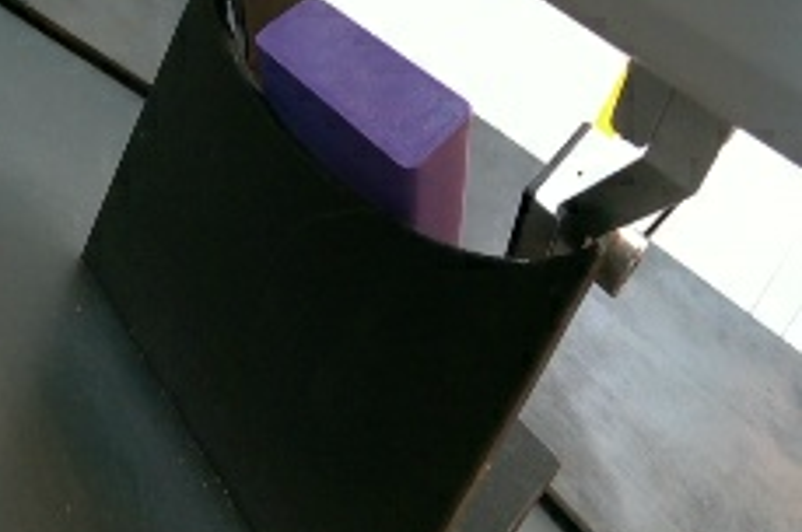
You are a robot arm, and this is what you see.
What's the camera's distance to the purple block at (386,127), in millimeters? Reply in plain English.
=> Along the camera's viewing axis, the purple block at (386,127) is 112 millimeters out.
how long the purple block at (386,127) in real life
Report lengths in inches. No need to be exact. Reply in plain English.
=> Along its longest axis, the purple block at (386,127) measures 2 inches.
